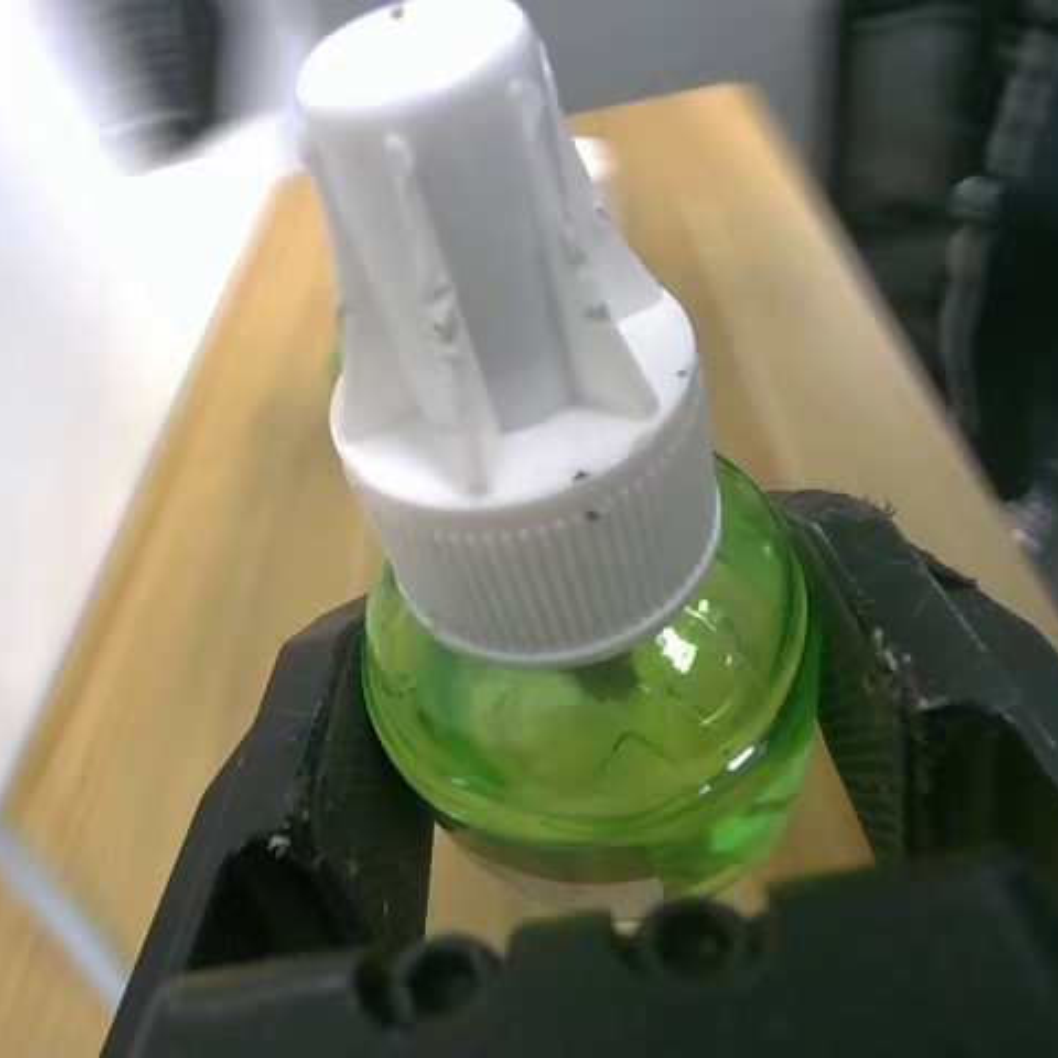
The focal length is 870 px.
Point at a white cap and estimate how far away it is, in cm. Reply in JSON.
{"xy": [519, 417], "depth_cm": 6.2}
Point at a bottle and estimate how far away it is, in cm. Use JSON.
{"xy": [589, 666], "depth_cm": 6.9}
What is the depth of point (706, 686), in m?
0.071
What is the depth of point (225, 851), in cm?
6.3
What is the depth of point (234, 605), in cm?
26.4
